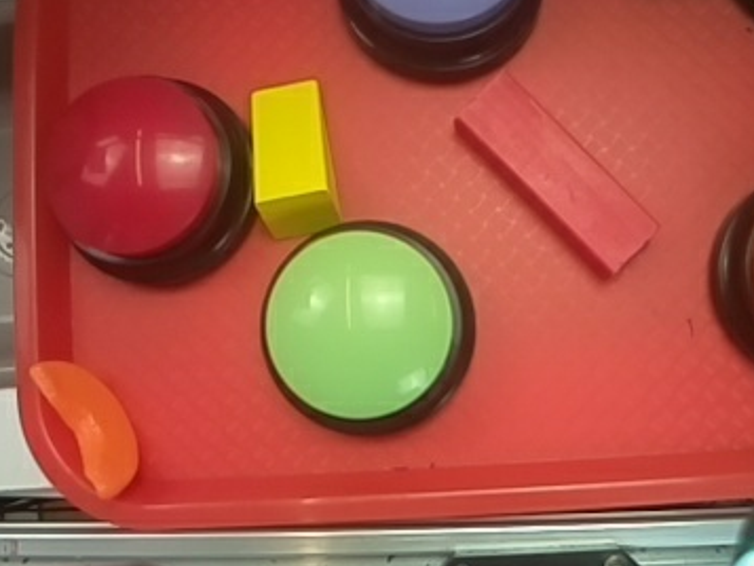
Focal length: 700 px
What would the long flat red block measure tip to tip? In m, please. Just the number.

0.089

If I drew a straight line from the red tray at [683, 393] to the long flat red block at [556, 170], how long would it be? In m, please. Just the number.

0.106

I'd like to know the width of the long flat red block. In m, please. Just the number.

0.030

Distance of the red button from the lens? In m, please. Just the number.

0.260

